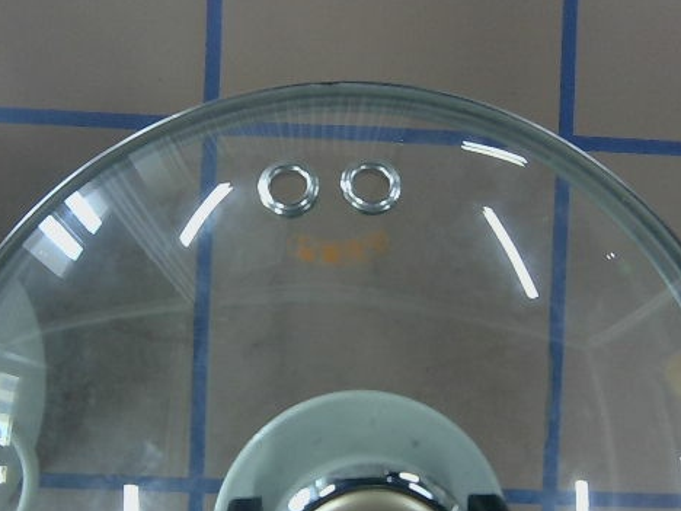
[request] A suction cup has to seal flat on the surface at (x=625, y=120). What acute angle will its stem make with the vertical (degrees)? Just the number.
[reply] 0
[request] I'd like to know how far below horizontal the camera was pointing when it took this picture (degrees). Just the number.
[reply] 86
